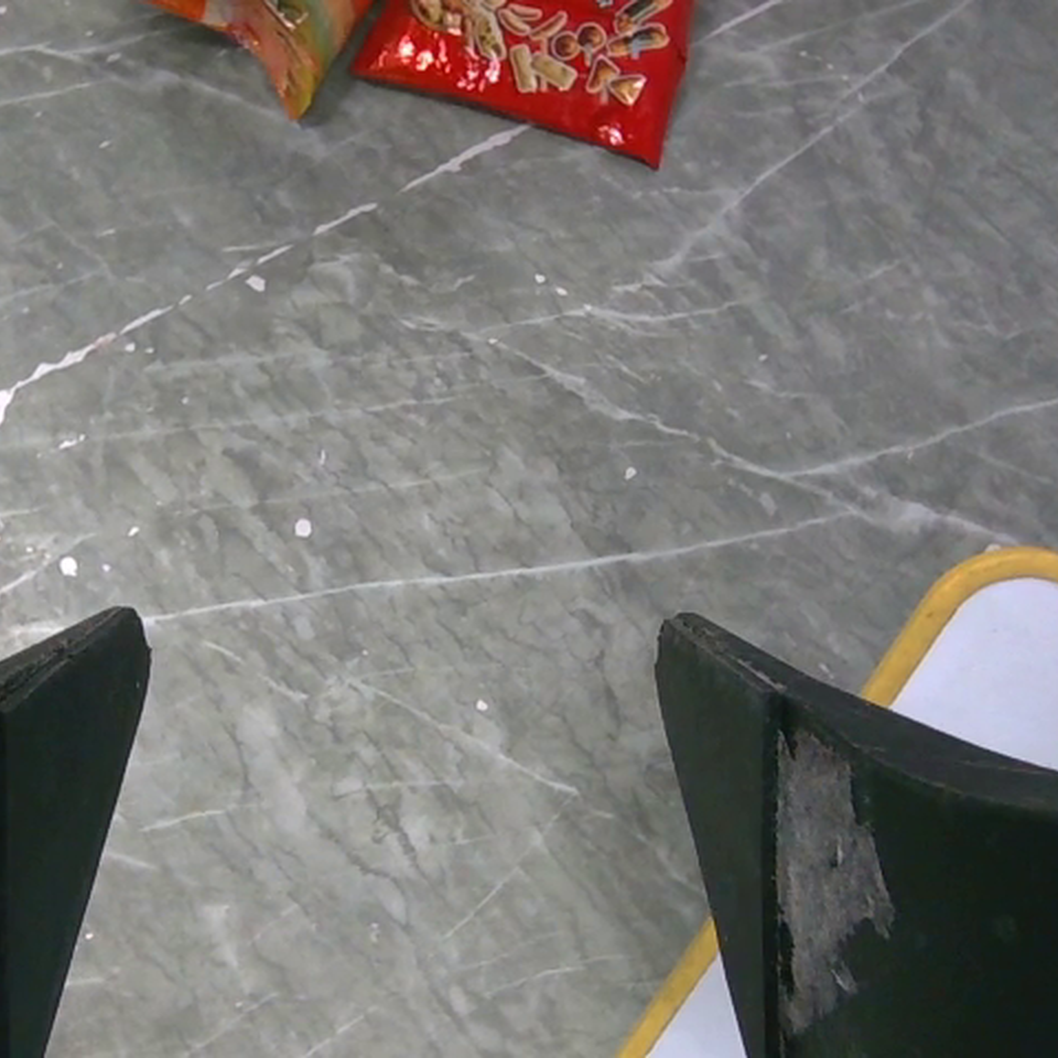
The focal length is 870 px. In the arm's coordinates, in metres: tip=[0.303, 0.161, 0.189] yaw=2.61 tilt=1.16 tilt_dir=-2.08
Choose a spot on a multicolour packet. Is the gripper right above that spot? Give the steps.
Multicolour packet: at (580, 67)
Spot straight below the gripper: (447, 699)
Gap right in the picture: about 0.059 m
Gap up in the picture: about 0.263 m
Picture right, in the arm's axes = (cos(yaw), sin(yaw)) = (cos(2.61), sin(2.61)) = (-0.862, 0.507)
Picture up, in the arm's axes = (-sin(yaw), cos(yaw)) = (-0.507, -0.862)
Move = gap right * picture right + gap up * picture up = 0.059 * (-0.862, 0.507) + 0.263 * (-0.507, -0.862) = (-0.184, -0.197) m
New position = tip + move = (0.303, 0.161) + (-0.184, -0.197) = (0.119, -0.036) m
Distance to move = sqrt((-0.184)^2 + (-0.197)^2) = 0.270 m
Lined up (within 0.02 m)? 0.270 >= 0.02, so no
